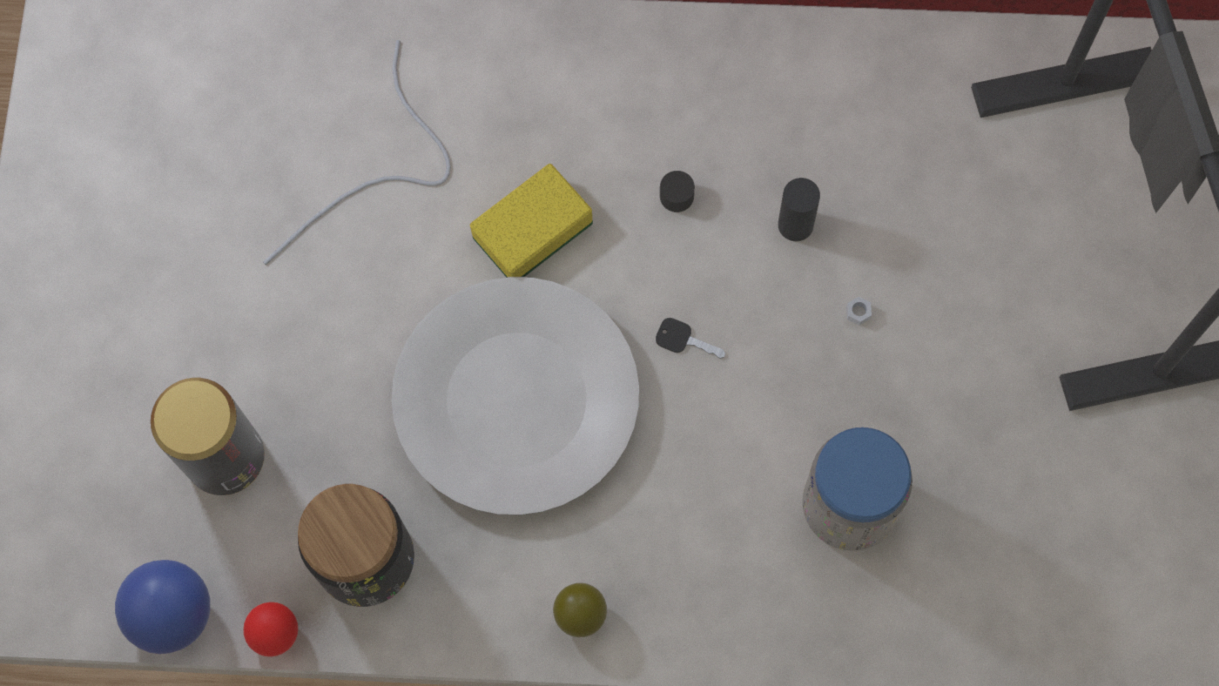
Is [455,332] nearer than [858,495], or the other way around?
[858,495]

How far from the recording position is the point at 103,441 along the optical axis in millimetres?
1592

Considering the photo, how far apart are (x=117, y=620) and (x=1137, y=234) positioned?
2.935ft

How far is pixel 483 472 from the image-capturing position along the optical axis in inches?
61.76

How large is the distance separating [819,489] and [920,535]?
0.452 ft

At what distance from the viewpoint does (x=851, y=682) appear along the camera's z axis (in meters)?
1.518

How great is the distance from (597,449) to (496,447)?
8.4cm

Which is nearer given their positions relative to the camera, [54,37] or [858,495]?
[858,495]

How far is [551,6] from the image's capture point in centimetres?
170.8

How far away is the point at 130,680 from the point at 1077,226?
130.7 cm

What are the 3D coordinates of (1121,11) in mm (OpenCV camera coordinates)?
(489, -317, 1842)

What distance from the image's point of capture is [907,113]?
1.669 meters

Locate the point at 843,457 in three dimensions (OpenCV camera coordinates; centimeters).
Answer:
(17.8, 8.7, 146.5)

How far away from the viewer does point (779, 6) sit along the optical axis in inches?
67.08

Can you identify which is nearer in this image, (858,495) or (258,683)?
(858,495)

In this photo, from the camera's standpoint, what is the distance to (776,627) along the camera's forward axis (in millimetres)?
1533

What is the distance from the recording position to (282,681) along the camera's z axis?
7.651 ft
